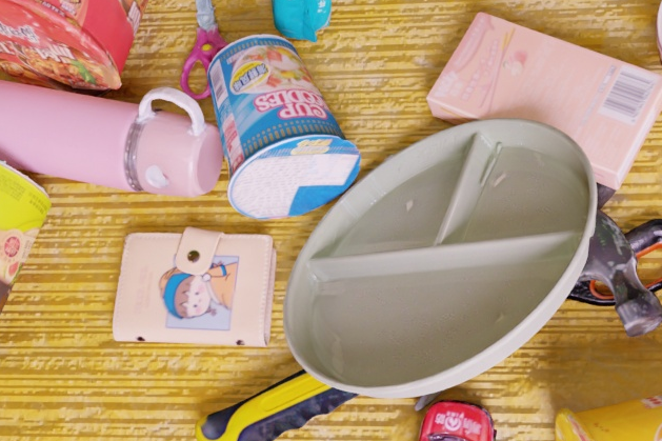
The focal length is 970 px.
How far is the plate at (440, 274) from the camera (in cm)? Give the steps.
Opposite edges: (301, 365), (584, 152)
True size ≈ 23.3 cm
Size in the image = √((584 - 301)² + (365 - 152)²) = 354 px
Distance = focal length · true size / size in the image = 970 · 23.3 / 354 = 63.8 cm
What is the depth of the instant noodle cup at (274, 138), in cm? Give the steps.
Opposite edges: (269, 34), (300, 215)
True size ≈ 13.4 cm
Size in the image = √((300 - 269)² + (215 - 34)²) = 184 px
Distance = focal length · true size / size in the image = 970 · 13.4 / 184 = 70.6 cm
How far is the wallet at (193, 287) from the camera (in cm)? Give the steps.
Opposite edges: (116, 289), (273, 289)
True size ≈ 11.5 cm
Size in the image = 273 - 116 = 157 px
Distance = focal length · true size / size in the image = 970 · 11.5 / 157 = 71.1 cm
